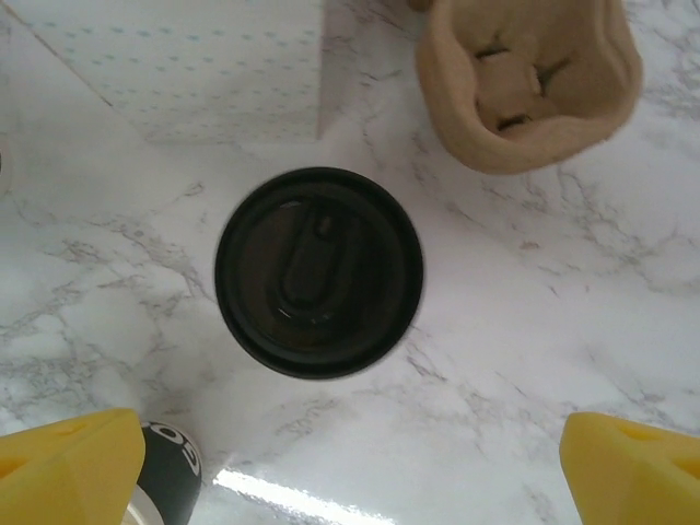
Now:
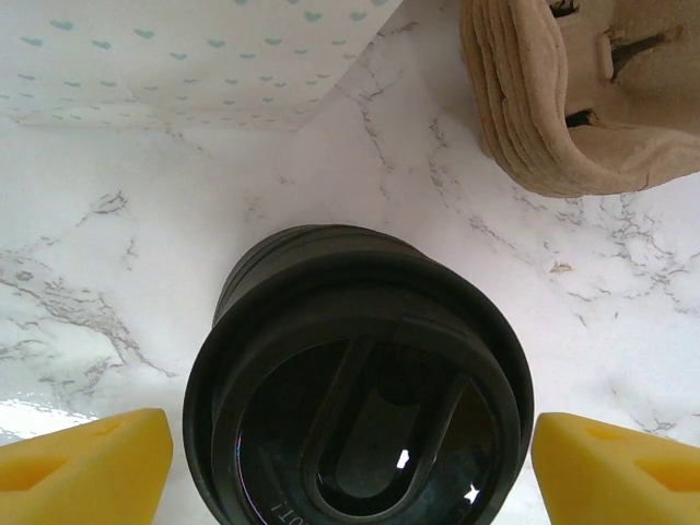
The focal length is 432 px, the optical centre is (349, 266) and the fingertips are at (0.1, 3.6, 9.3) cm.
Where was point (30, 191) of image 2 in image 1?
[147, 182]
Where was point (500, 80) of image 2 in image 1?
[435, 92]
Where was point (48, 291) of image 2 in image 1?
[151, 244]
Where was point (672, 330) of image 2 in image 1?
[647, 307]
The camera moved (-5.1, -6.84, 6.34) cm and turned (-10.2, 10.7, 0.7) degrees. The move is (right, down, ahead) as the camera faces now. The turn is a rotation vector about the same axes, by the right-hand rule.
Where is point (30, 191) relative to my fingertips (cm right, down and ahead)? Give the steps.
In image 1: (147, 182)
Lens distortion: small
Corrected for the turn = (147, 182) rotated by (10.2, -10.7, -0.7) degrees = (20, 86)
Disparity in y = 86 - 191 = -105 px
Pixels from centre = 86 - 266 = -180 px
Depth = (focal length * move down - pixels from centre * move ahead) / disparity = (432 * (-6.84) - (-180) * 6.34) / (-105) = (-2954.88 - (-1141.2)) / (-105) = -1813.68 / (-105) = 17.3 cm
Right of the camera ≈ -13.0 cm
Down from the camera ≈ -3.0 cm
Offset = (right, down, depth) - fingertips = (-13.0, -3.0, 17.3) - (0.1, 3.6, 9.3) = (-13.1, -6.6, 8.0) cm
Between the fingers? no
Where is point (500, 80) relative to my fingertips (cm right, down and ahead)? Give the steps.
In image 1: (435, 92)
Lens distortion: small
Corrected for the turn = (435, 92) rotated by (10.2, -10.7, -0.7) degrees = (354, -1)
Disparity in x = 354 - 500 = -146 px
Pixels from centre = 354 - 349 = 5 px
Depth = (focal length * move right - pixels from centre * move ahead) / disparity = (432 * (-5.1) - 5 * 6.34) / (-146) = (-2203.2 - 31.7) / (-146) = -2234.9 / (-146) = 15.3 cm
Right of the camera = (x - centre x) * depth / focal length = (500 - 349) * 15.3 / 432 = 5.3 cm
Down from the camera = (y - centre y) * depth / focal length = (80 - 266) * 15.3 / 432 = -6.6 cm
Offset = (right, down, depth) - fingertips = (5.3, -6.6, 15.3) - (0.1, 3.6, 9.3) = (5.2, -10.2, 6.0) cm
Between the fingers? no
